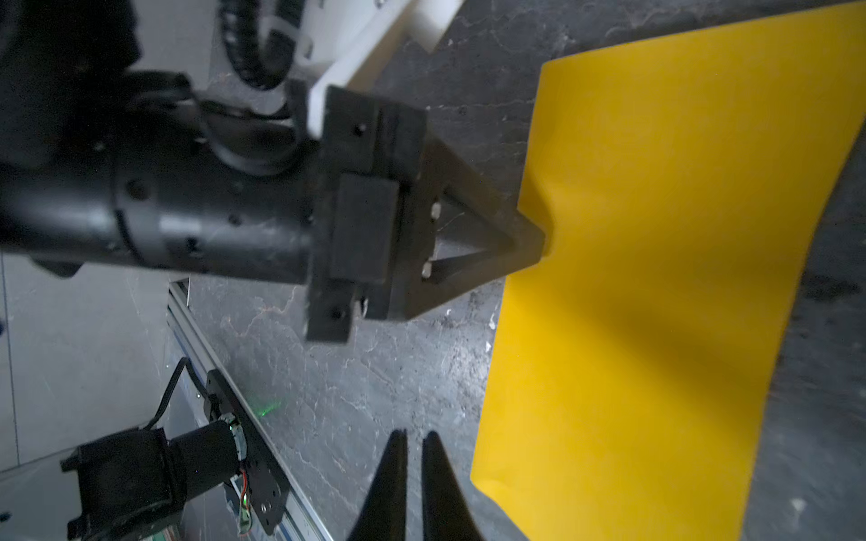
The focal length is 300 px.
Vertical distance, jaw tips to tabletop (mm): 87
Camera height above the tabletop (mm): 159
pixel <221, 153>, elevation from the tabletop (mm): 120
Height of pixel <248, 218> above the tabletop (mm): 115
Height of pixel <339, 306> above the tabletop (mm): 105
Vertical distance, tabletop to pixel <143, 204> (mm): 136
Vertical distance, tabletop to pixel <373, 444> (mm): 0
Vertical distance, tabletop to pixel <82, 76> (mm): 147
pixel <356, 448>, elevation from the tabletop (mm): 0
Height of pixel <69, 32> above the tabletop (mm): 149
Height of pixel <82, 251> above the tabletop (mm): 147
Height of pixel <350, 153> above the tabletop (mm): 107
